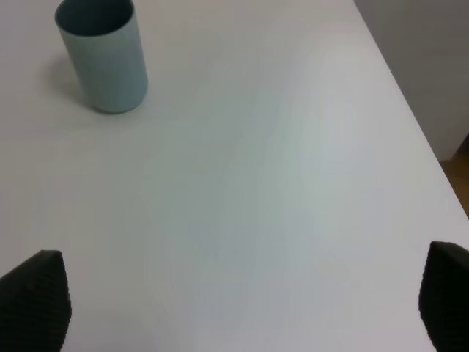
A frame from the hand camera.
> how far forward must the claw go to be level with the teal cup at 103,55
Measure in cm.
31.7
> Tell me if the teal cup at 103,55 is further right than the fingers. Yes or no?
no
